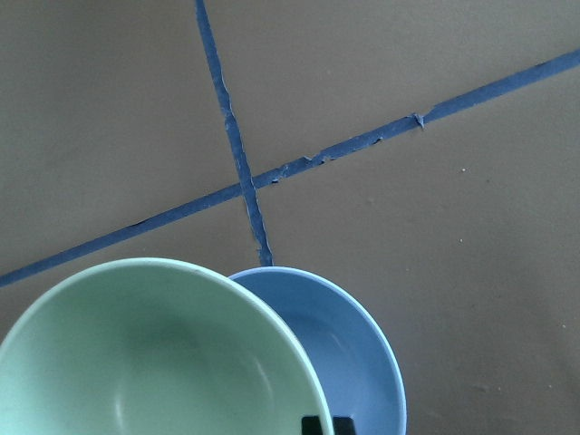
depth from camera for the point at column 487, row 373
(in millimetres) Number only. 238
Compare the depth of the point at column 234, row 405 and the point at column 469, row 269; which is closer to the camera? point at column 234, row 405
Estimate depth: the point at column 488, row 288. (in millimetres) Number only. 245
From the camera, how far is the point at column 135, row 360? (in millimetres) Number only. 189
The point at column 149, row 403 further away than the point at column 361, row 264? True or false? False.
